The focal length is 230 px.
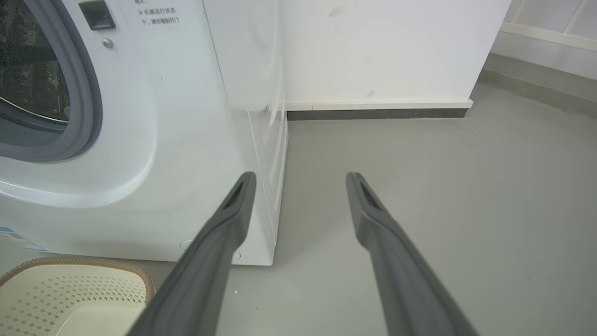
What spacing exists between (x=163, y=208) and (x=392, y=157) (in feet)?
2.168

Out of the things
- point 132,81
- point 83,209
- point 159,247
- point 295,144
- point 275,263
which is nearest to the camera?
point 132,81

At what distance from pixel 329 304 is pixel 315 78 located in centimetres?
69.0

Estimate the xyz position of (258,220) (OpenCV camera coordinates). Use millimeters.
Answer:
(-61, 88, 369)

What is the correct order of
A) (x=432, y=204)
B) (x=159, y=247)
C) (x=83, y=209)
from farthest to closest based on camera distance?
(x=432, y=204), (x=159, y=247), (x=83, y=209)

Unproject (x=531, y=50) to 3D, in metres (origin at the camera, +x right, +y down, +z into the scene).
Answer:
(1.134, -0.554, 1.049)

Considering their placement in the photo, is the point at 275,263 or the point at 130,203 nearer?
the point at 130,203

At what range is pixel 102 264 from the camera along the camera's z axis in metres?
0.374

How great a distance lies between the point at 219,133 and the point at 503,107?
3.832 ft

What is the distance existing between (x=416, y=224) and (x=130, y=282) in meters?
0.616

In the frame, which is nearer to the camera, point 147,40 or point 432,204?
point 147,40

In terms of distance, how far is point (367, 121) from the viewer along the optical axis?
90.8 cm

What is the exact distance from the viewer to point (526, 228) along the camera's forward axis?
53.8 centimetres

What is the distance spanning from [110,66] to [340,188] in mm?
570

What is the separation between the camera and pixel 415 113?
2.864ft

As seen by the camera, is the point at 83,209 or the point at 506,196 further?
the point at 506,196

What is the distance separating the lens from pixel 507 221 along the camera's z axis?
55.5 cm

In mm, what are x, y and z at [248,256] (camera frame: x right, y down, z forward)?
(-97, 184, 461)

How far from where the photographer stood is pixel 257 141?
0.340m

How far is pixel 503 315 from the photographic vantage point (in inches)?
16.39

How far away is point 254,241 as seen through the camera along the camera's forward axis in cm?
41.3

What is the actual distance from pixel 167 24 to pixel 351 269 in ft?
1.704

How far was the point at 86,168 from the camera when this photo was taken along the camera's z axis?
32.5 cm
